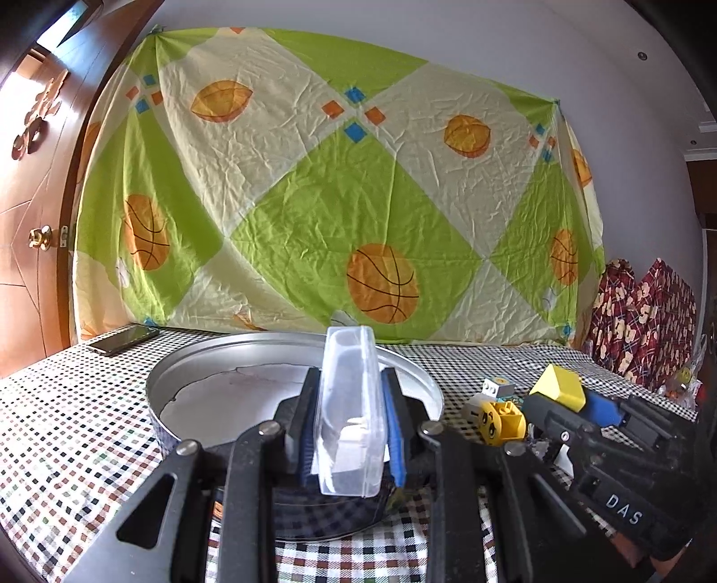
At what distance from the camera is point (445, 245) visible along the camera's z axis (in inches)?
21.56

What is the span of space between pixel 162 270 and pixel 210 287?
0.117m

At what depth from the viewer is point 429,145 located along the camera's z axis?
1.659 ft

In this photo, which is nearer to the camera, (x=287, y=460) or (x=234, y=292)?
(x=287, y=460)

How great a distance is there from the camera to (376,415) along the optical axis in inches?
3.70

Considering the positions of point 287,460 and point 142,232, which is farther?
point 142,232

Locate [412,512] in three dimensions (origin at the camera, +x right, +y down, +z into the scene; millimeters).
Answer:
(45, 149, 154)

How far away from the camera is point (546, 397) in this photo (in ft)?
0.401

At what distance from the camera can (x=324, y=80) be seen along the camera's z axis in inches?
17.51

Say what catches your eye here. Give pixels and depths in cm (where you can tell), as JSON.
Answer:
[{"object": "yellow face block", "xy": [500, 422], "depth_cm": 21.9}, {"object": "phone", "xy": [123, 339], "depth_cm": 38.1}, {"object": "clear plastic box", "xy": [350, 404]}, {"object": "cube", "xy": [560, 388], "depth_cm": 11.8}, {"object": "round metal tin", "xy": [179, 377], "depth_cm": 25.2}]

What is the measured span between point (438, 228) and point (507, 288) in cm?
23.5

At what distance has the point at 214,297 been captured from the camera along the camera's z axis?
511 mm

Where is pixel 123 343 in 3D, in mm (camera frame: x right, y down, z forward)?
(-405, 66, 362)

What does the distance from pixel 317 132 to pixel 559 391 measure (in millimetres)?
560

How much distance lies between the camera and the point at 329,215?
1.644ft

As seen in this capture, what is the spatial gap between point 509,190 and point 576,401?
61.3cm

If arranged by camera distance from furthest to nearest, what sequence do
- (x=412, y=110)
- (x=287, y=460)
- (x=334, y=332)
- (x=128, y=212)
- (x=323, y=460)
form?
1. (x=412, y=110)
2. (x=128, y=212)
3. (x=334, y=332)
4. (x=323, y=460)
5. (x=287, y=460)

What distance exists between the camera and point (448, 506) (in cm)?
4.8
